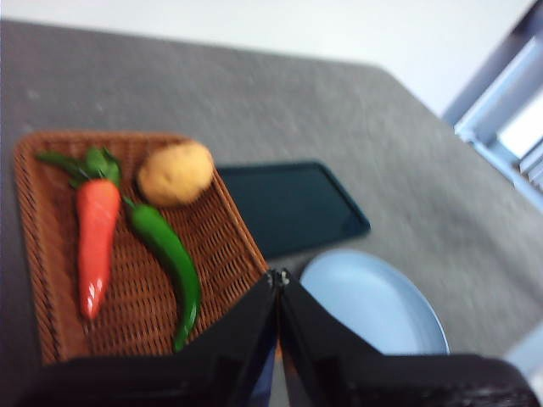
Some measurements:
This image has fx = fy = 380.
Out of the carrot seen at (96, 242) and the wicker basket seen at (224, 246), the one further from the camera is the wicker basket.
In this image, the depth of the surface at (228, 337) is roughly 8.6 centimetres.
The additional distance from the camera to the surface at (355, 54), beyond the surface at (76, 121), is 57.3 centimetres.
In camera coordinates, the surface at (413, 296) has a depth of 52.0 centimetres.
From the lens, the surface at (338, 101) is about 87.7 centimetres away.
